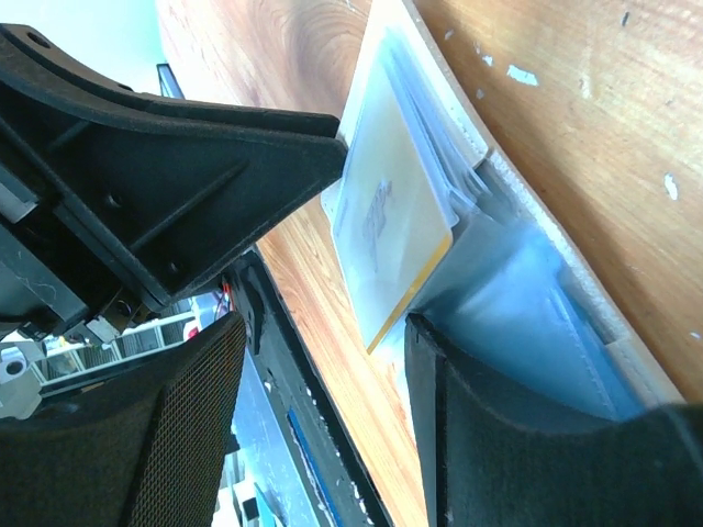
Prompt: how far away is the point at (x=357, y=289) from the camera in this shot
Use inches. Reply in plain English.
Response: The depth of the point at (x=357, y=289) is 6.7 in.

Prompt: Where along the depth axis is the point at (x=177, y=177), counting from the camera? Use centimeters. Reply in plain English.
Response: The point at (x=177, y=177) appears at a camera distance of 15.7 cm.

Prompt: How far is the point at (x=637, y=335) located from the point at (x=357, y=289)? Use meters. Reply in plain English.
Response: The real-world distance between the point at (x=637, y=335) and the point at (x=357, y=289) is approximately 0.097 m.

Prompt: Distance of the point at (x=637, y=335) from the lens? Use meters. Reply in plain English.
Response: In camera coordinates, the point at (x=637, y=335) has a depth of 0.089 m.

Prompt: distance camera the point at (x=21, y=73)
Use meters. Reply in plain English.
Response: Along the camera's viewing axis, the point at (x=21, y=73) is 0.133 m out.

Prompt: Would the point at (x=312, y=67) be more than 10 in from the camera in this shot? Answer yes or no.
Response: no

